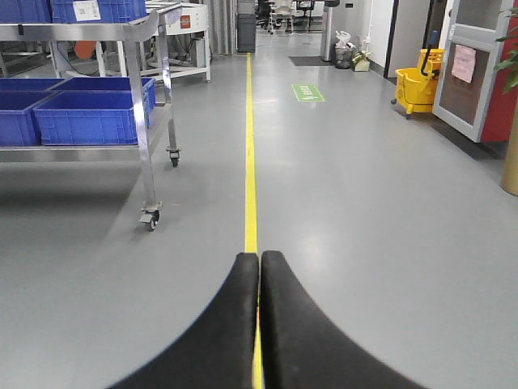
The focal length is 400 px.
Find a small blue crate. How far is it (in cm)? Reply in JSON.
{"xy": [74, 117], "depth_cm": 174.3}
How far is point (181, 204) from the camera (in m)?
2.101
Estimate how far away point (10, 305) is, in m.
1.429
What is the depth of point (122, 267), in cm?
162.3
